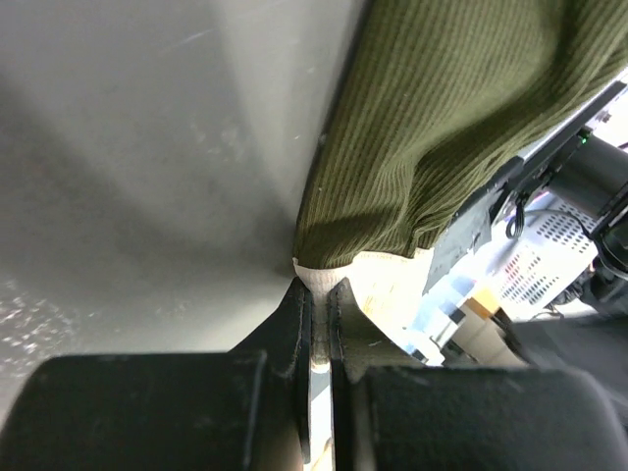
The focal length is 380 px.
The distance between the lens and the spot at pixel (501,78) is 10.1 centimeters.
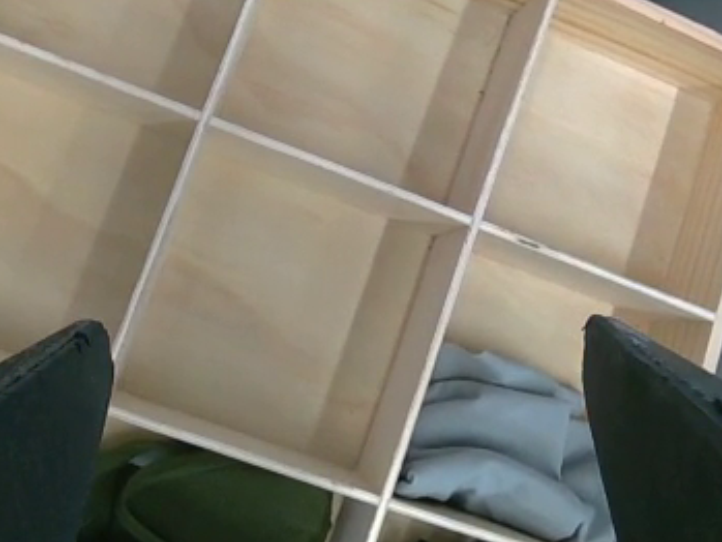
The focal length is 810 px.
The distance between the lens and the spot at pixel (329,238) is 34.5 centimeters.
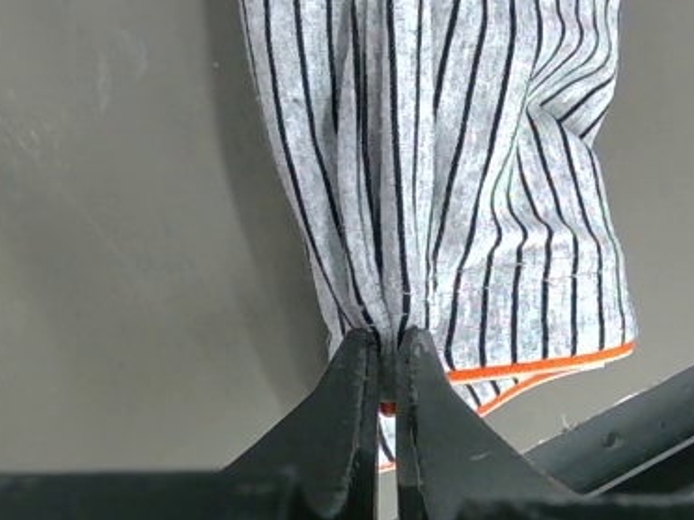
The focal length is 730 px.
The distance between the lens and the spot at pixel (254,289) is 17.3 centimeters.
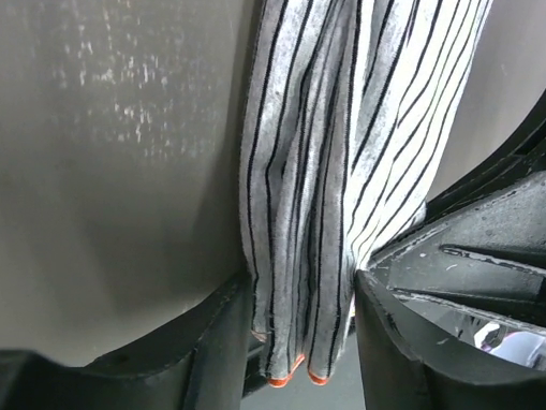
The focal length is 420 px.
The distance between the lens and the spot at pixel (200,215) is 12.7 centimeters.
